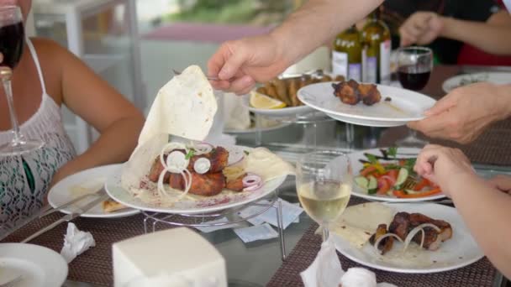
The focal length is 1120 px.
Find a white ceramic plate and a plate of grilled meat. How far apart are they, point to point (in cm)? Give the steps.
White ceramic plate: pixel (187, 203), depth ≈ 174.0 cm
Plate of grilled meat: pixel (197, 178), depth ≈ 176.7 cm
Gap in the image plane ≈ 4.1 cm
Depth gap = 176.7 - 174.0 = 2.7 cm
Total distance = sqrt(gap in the image plane^2 + depth gap^2) = sqrt(4.1^2 + 2.7^2) = 4.9 cm
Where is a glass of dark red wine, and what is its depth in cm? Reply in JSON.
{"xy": [413, 80], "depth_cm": 233.0}
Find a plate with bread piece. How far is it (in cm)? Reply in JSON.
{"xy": [405, 237], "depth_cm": 170.2}
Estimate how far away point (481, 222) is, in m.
1.56
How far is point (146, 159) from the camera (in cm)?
183.1
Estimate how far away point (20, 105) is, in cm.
225.9
